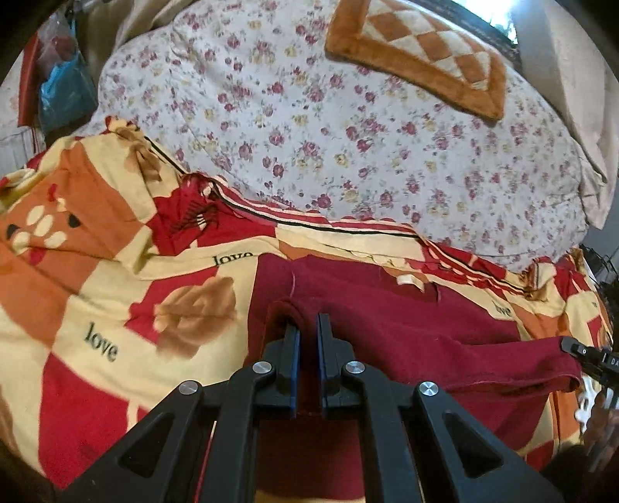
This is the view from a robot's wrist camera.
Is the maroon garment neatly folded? No, it is loosely spread and bunched up.
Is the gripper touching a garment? Yes, the gripper on the right is holding the end of a maroon garment.
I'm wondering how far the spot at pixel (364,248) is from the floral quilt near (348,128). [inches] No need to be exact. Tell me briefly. It comes to 8 inches.
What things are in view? Maroon garment, patterned blanket, floral fabric bundle, checkered mat, blue bag, black gripper arms
